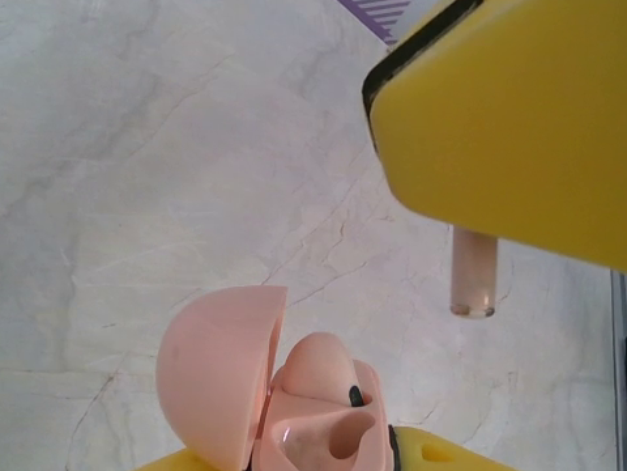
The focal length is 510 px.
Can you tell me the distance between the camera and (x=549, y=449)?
30.6 cm

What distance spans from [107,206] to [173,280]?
4.8 cm

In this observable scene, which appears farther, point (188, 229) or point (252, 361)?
point (188, 229)

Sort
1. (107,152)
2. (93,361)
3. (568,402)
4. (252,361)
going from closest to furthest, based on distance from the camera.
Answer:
(252,361) < (93,361) < (107,152) < (568,402)

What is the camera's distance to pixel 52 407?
0.591 ft

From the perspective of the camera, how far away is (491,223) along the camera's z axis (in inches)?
2.20

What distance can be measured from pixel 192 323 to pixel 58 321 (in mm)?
152

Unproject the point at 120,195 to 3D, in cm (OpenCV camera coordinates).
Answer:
(-9.4, -1.9, 25.4)

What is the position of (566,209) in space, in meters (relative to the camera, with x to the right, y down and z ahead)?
(0.025, -0.002, 0.050)

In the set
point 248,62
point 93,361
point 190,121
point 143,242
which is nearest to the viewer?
point 93,361

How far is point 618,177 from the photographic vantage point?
4.5 centimetres

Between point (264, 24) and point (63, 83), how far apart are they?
21.2 centimetres

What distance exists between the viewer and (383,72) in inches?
3.00

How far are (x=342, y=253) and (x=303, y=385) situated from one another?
0.235m

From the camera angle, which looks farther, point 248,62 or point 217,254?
point 248,62

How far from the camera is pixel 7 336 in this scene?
7.36 inches

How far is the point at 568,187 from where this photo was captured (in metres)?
0.049

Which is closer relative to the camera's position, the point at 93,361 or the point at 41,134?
the point at 93,361

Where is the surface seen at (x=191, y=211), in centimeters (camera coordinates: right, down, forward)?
(-6.4, -1.2, 27.2)

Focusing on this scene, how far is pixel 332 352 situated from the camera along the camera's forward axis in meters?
0.086

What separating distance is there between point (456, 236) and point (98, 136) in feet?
0.801

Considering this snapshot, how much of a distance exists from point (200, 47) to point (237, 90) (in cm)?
4.3

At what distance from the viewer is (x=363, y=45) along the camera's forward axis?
21.07 inches
